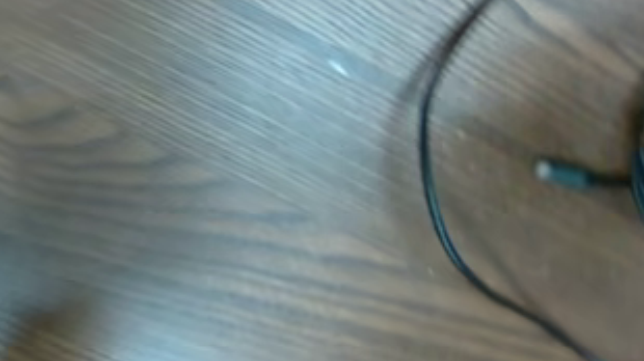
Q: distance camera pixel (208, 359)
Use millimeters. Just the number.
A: 384
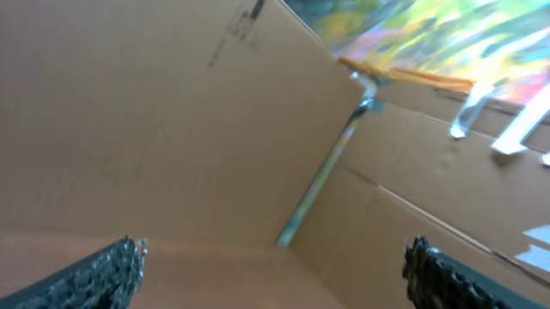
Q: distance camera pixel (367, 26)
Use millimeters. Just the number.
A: 1407
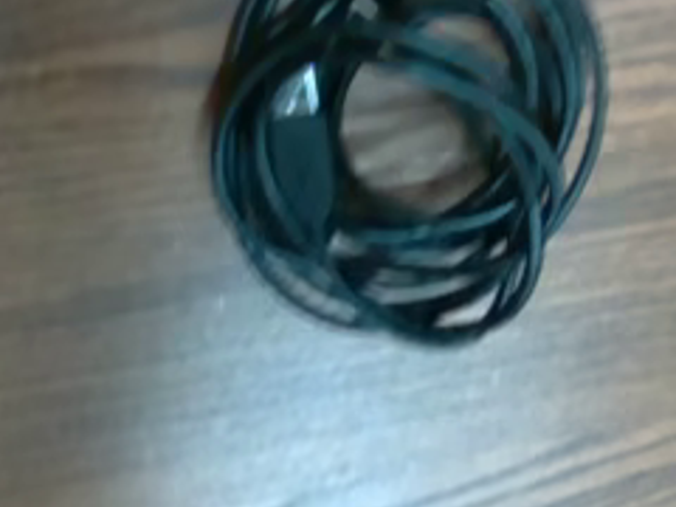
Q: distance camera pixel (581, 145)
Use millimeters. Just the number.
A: 282
